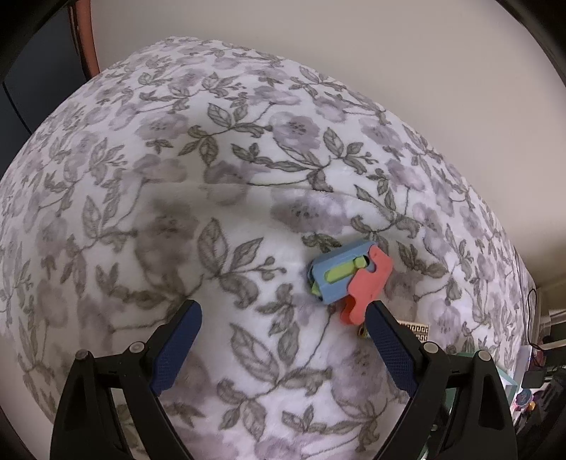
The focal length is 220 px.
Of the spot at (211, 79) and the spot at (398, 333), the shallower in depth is the spot at (398, 333).
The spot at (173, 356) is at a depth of 7.5 cm.
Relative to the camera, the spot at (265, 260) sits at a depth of 18.1 cm.
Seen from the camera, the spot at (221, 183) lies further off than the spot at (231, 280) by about 2.6 cm.
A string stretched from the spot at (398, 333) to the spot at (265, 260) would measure 12.3 cm.
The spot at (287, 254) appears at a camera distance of 18.6 cm.
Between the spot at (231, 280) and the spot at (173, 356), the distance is 9.7 cm.
